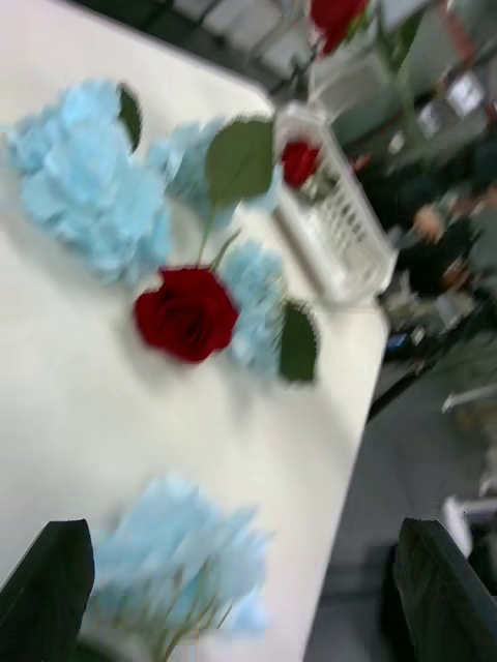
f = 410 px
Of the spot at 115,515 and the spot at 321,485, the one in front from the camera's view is the spot at 115,515.
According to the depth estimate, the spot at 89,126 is 30.9 centimetres from the camera.
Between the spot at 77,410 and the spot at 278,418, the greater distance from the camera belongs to the spot at 278,418.
